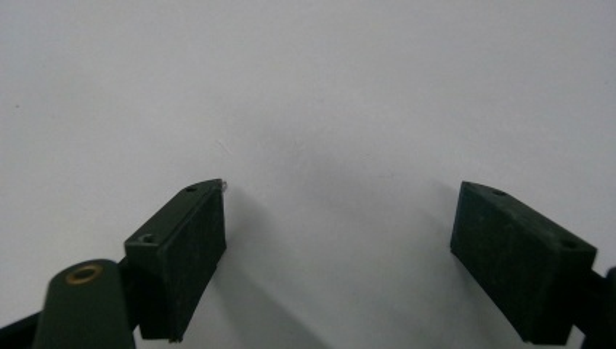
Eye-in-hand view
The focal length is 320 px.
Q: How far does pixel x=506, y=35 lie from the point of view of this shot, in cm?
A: 15.4 centimetres
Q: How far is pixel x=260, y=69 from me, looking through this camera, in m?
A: 0.142 metres
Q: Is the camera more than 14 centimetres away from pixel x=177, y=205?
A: nope
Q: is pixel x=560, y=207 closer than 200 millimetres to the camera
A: yep
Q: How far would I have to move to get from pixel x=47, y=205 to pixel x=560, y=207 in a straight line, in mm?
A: 178 millimetres
